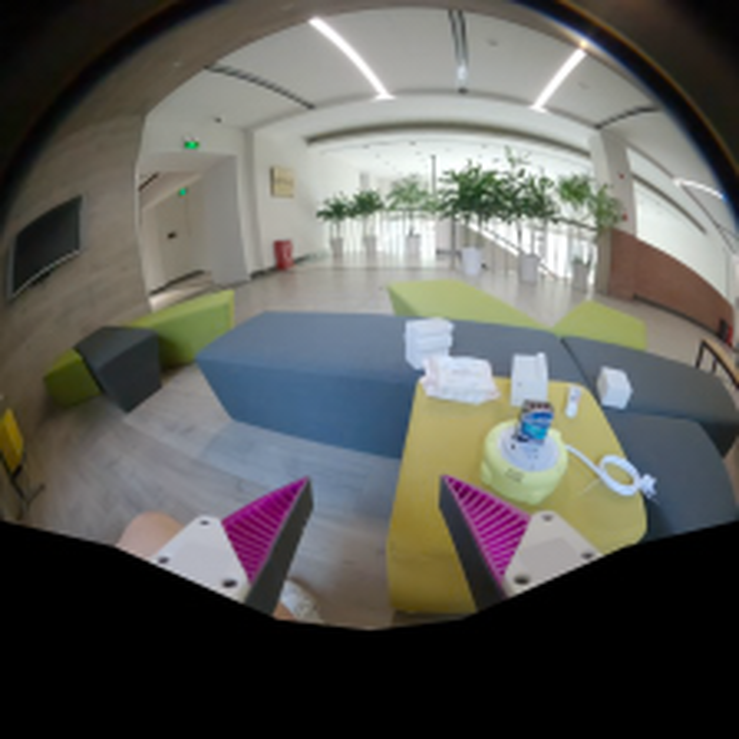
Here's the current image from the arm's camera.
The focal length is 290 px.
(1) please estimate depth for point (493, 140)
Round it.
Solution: 430cm from the camera.
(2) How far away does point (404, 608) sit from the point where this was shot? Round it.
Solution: Depth: 42cm.
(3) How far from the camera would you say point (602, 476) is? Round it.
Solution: It's about 31cm away.
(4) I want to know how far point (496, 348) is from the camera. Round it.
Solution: 84cm.
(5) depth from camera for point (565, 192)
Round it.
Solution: It's 281cm away.
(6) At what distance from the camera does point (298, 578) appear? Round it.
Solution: I'd estimate 56cm.
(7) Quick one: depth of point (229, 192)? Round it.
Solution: Somewhere near 383cm.
